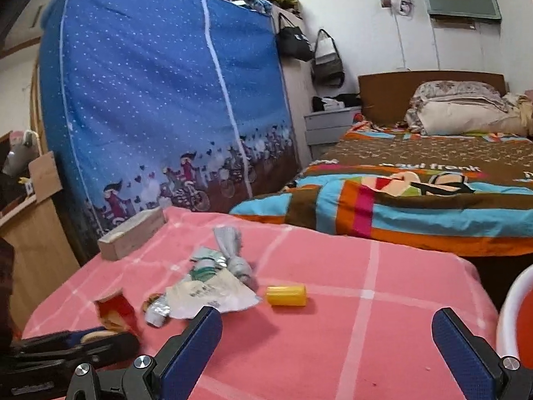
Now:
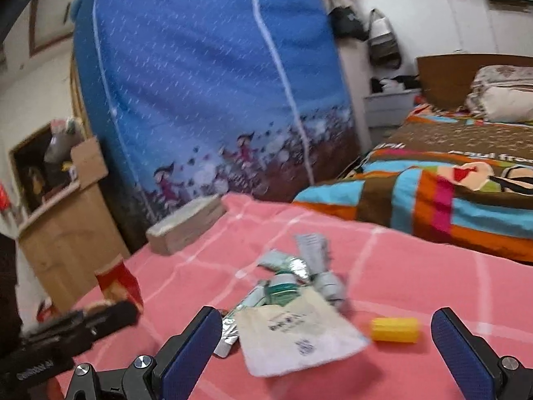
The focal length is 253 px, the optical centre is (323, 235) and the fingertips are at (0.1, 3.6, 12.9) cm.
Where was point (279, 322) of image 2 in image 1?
[197, 290]
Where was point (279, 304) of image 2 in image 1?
[200, 280]
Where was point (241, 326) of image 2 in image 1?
[170, 295]
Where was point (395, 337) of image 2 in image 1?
[288, 302]
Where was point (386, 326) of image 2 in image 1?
[277, 291]
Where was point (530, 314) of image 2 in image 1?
[420, 285]
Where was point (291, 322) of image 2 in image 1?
[205, 289]
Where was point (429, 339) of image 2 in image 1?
[318, 303]
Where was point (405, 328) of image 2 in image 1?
[293, 293]
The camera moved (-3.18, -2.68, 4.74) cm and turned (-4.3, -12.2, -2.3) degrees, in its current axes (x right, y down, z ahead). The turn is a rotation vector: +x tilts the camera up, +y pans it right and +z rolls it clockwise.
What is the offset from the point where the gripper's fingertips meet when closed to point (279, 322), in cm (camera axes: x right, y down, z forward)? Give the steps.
Match in image 1: (197, 290)
Lens distortion: significant, but it mostly cancels in the depth
Corrected for the turn = (197, 290) rotated by (4.3, 12.2, 2.3) degrees = (258, 263)
Parallax in y = 263 - 322 = -59 px
Pixels from centre = 263 - 235 = 28 px
Depth = (focal length × move down - pixels from centre × move ahead) / parallax = (253 × (-2.68) - 28 × 4.74) / (-59) = (-678.04 - 132.72) / (-59) = -810.76 / (-59) = 13.7 cm
Right of the camera ≈ -2.5 cm
Down from the camera ≈ 4.9 cm
Offset = (right, down, depth) - fingertips = (-2.5, 4.9, 13.7) - (0.1, 3.6, 12.9) = (-2.6, 1.3, 0.8) cm
Is that point where the fingertips would close? maybe
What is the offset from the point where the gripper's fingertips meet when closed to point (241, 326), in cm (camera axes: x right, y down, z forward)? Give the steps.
Match in image 1: (170, 295)
Lens distortion: significant, but it mostly cancels in the depth
Corrected for the turn = (170, 295) rotated by (4.3, 12.2, 2.3) degrees = (236, 266)
Parallax in y = 266 - 326 = -60 px
Pixels from centre = 266 - 235 = 31 px
Depth = (focal length × move down - pixels from centre × move ahead) / parallax = (253 × (-2.68) - 31 × 4.74) / (-60) = (-678.04 - 146.94) / (-60) = -824.98 / (-60) = 13.7 cm
Right of the camera ≈ -4.9 cm
Down from the camera ≈ 5.4 cm
Offset = (right, down, depth) - fingertips = (-4.9, 5.4, 13.7) - (0.1, 3.6, 12.9) = (-5.0, 1.8, 0.8) cm
Is that point where the fingertips would close? no
